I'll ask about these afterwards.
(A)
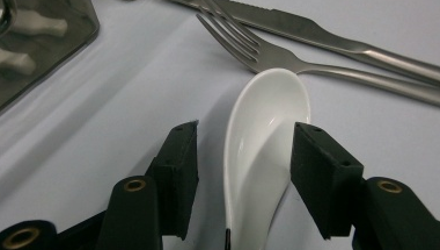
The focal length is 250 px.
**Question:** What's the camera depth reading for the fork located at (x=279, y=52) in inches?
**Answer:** around 5.5 in

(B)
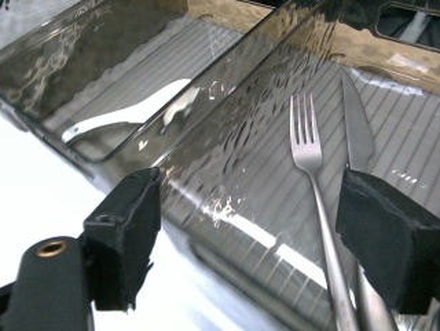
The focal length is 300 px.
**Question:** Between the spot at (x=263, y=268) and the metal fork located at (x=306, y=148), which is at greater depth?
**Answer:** the metal fork located at (x=306, y=148)

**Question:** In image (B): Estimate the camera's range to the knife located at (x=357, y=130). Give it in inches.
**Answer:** around 10.0 in

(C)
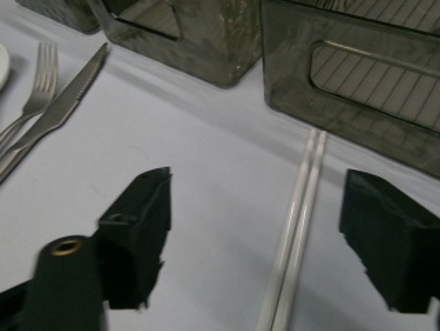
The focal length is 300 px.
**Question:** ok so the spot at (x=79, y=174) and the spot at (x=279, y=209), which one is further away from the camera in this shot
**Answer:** the spot at (x=79, y=174)

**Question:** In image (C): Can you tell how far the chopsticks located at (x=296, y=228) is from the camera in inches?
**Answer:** around 6.1 in

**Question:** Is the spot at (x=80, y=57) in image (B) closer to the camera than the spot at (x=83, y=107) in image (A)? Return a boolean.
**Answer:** false

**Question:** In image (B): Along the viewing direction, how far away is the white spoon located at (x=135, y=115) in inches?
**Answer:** around 10.8 in

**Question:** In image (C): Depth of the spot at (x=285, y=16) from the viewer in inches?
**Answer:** around 5.7 in

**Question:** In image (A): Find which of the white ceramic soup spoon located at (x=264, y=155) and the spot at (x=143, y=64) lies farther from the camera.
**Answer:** the spot at (x=143, y=64)

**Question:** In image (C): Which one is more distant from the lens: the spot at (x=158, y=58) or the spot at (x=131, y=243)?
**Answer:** the spot at (x=158, y=58)

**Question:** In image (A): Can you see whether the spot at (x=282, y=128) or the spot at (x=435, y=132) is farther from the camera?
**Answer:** the spot at (x=435, y=132)

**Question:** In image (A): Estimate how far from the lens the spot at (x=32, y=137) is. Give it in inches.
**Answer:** around 4.2 in

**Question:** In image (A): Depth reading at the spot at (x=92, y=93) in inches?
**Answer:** around 4.6 in

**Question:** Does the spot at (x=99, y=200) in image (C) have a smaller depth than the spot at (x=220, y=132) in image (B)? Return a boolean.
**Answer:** true

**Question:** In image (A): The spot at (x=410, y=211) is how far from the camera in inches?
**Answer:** around 2.1 in

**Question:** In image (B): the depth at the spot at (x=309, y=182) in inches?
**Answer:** around 9.0 in

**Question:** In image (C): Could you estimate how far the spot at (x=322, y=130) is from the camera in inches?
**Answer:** around 7.3 in

